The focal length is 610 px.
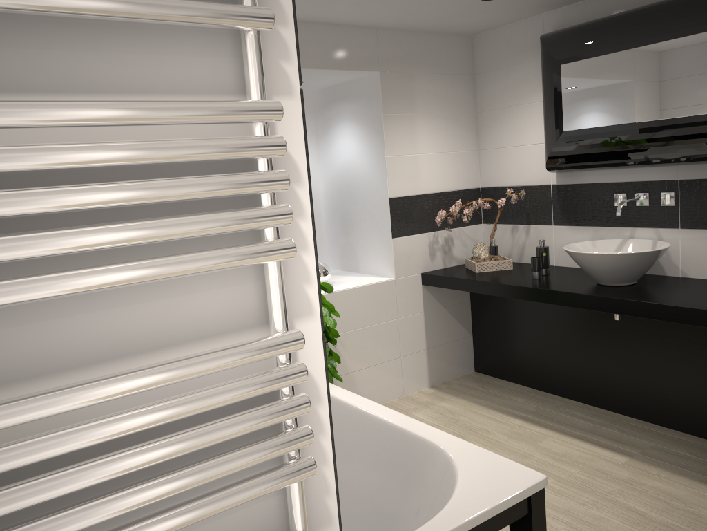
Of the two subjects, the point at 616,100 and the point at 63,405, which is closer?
the point at 63,405

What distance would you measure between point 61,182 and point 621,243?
368 cm

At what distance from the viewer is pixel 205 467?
1.90 ft

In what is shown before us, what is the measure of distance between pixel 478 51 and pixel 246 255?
4.30 m

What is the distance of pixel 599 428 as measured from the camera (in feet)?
11.7

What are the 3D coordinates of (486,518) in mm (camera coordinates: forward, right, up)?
(1621, 352, -722)

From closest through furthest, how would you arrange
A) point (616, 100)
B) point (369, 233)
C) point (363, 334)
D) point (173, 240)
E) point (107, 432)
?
point (107, 432), point (173, 240), point (616, 100), point (363, 334), point (369, 233)

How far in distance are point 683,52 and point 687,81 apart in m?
0.15

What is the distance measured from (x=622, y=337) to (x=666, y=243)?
622 mm

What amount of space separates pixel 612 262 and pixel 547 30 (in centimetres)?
167

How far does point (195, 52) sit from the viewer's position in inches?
23.8

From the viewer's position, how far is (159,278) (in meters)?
0.55

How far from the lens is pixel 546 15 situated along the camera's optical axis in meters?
4.01

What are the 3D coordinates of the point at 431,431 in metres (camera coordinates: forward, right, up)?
(2.14, 0.27, -0.65)

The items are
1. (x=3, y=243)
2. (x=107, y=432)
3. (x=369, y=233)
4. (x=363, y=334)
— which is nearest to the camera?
(x=3, y=243)

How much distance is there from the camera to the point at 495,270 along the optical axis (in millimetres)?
4217

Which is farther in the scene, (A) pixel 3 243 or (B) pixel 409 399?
(B) pixel 409 399

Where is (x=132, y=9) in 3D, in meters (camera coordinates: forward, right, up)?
(0.52, -0.19, 0.20)

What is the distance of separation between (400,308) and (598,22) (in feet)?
7.12

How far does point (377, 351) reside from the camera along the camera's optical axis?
4169 mm

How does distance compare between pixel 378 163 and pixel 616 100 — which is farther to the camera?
pixel 378 163

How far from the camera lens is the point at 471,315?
4681 millimetres

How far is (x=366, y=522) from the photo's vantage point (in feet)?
7.78
